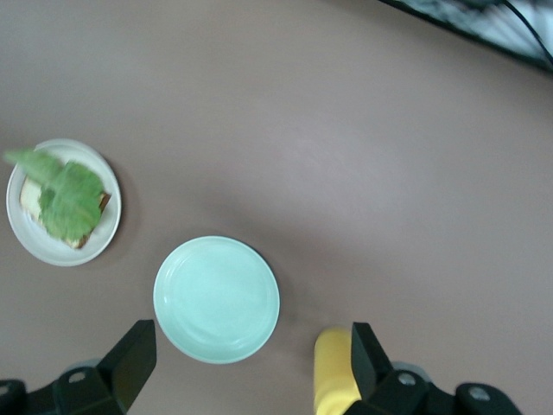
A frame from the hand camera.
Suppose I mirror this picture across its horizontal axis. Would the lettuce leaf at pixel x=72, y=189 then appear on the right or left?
left
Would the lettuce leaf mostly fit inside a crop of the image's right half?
no
